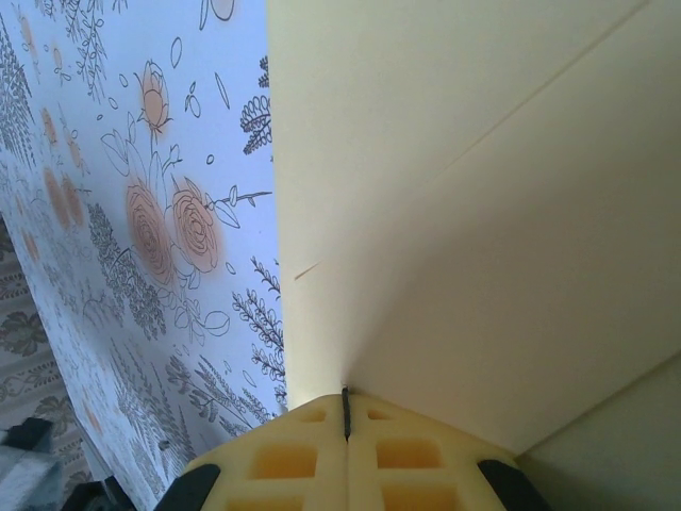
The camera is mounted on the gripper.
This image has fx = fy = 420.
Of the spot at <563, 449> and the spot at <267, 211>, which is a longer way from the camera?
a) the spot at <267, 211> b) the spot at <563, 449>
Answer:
a) the spot at <267, 211>
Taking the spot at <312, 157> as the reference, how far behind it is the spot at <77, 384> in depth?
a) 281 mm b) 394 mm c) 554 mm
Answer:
b) 394 mm
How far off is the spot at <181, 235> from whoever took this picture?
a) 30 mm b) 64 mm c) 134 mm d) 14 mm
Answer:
c) 134 mm
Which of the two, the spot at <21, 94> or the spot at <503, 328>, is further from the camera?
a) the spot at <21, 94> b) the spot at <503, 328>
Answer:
a) the spot at <21, 94>
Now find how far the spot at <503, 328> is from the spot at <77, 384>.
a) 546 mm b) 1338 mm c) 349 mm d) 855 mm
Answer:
a) 546 mm
